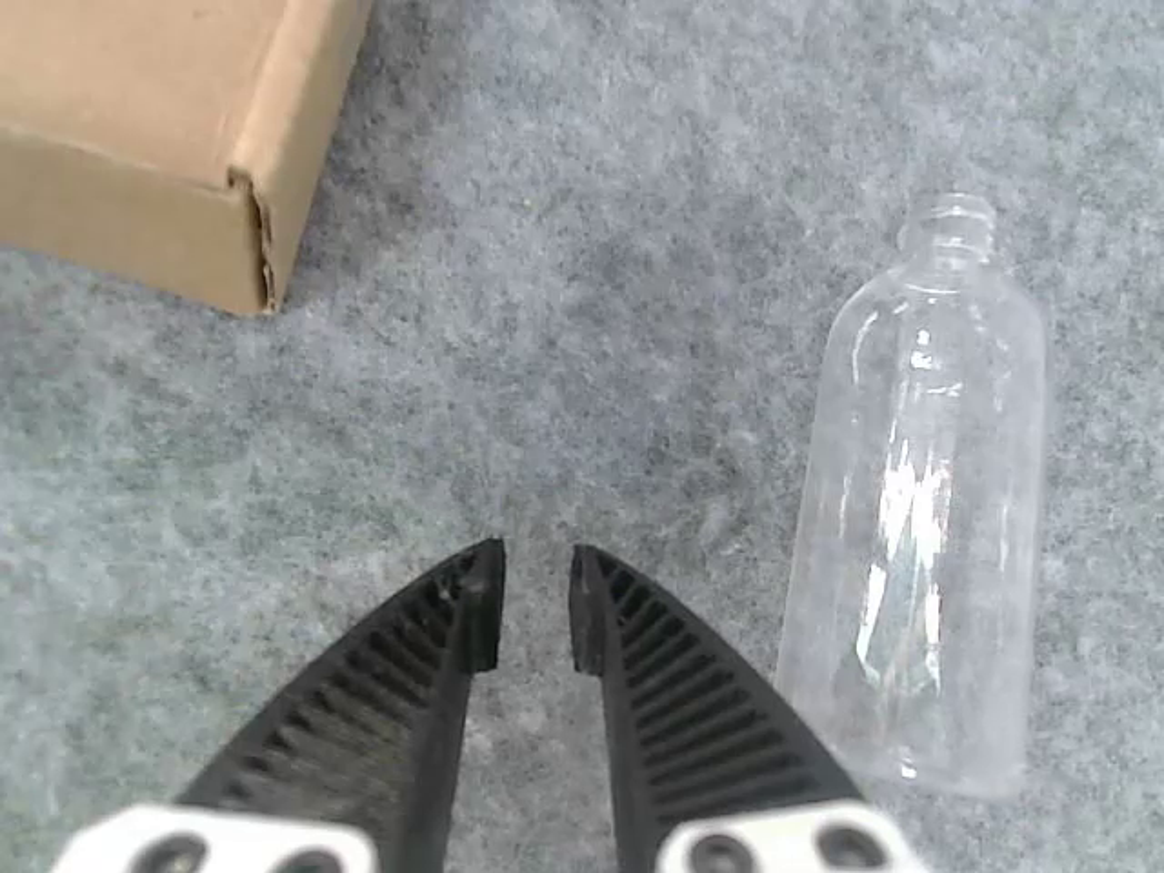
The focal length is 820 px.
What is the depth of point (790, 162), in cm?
18.7
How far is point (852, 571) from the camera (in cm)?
17.2
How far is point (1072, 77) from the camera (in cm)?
22.1
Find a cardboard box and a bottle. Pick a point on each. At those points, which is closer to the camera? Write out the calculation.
Cardboard box: at (168, 126), depth ~ 10.1 cm
Bottle: at (903, 662), depth ~ 17.0 cm
Depths: 10.1 < 17.0
Closer to the camera: cardboard box
